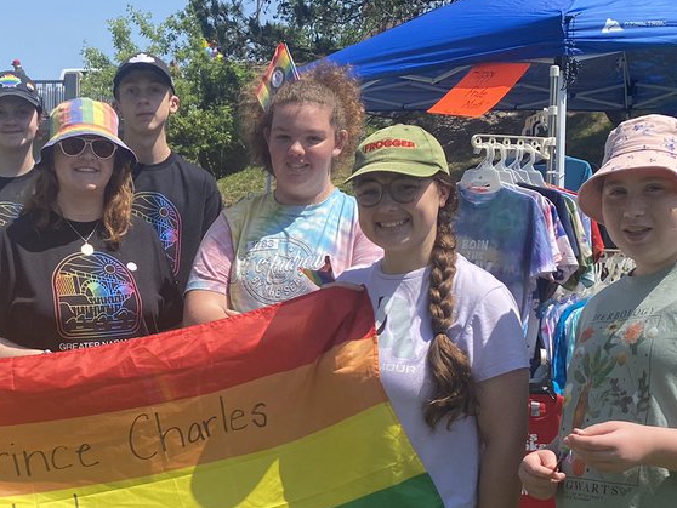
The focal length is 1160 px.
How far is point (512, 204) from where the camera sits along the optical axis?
5.33 m

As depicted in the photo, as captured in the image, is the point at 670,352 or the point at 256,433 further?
the point at 256,433

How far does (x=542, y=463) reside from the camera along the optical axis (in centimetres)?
221

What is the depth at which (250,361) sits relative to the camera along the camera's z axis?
272 centimetres

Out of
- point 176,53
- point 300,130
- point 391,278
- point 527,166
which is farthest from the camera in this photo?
point 176,53

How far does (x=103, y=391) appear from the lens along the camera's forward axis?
8.96 ft

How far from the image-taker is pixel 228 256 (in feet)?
10.6

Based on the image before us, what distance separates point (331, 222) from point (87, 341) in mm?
755

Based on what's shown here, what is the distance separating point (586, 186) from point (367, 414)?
2.25ft

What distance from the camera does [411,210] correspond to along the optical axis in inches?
99.4

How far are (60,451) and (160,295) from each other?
743 millimetres

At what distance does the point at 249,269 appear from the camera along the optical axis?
3.17m

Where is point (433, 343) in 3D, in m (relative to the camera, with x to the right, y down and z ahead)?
(0.20, 0.19, 2.50)

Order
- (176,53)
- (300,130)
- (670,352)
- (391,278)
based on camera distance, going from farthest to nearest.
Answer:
1. (176,53)
2. (300,130)
3. (391,278)
4. (670,352)

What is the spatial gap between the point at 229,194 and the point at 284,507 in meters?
16.8

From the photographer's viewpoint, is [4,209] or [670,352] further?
[4,209]

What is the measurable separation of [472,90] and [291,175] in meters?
4.73

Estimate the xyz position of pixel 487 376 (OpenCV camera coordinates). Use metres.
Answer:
(0.31, 0.26, 2.49)

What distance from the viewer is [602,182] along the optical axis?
7.62 ft

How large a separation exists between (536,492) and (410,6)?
1556cm

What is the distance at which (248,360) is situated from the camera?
2.73 meters

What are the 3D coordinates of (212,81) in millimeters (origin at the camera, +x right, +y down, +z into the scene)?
(-2565, -3492, 23893)

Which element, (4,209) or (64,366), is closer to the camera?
(64,366)
